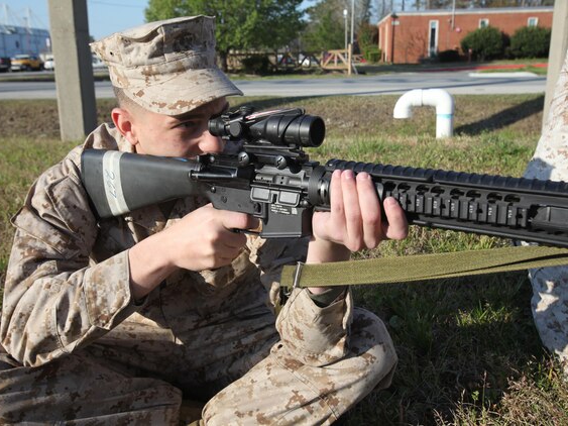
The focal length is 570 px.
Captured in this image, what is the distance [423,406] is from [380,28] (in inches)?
2388

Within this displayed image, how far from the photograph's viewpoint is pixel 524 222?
1712mm

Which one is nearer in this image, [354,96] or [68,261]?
[68,261]

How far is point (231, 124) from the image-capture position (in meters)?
2.08

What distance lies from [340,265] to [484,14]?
183 ft

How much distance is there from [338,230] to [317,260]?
1.05 ft

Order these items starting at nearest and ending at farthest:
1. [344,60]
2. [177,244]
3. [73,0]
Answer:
[177,244] → [73,0] → [344,60]

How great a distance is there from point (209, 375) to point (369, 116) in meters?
9.91

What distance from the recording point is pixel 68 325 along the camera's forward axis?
2.18 meters

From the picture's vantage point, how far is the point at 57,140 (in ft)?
32.6

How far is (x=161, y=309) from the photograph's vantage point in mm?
2700

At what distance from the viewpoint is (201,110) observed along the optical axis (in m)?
2.44

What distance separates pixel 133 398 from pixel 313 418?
2.66 feet

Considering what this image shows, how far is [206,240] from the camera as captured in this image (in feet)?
6.84

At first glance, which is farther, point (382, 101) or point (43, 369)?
point (382, 101)

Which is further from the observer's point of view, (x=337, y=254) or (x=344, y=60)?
(x=344, y=60)

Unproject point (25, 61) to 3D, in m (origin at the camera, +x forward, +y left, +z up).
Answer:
(52.10, 23.69, 13.93)

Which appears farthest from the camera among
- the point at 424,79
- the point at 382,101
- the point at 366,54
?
the point at 366,54

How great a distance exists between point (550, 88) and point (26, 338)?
27.0 ft

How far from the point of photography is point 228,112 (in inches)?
86.2

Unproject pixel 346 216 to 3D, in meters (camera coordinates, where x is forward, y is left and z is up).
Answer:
(1.94, -0.21, -0.01)

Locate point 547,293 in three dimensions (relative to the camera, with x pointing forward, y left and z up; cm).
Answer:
(307, -140, -43)

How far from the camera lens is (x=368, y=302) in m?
3.54
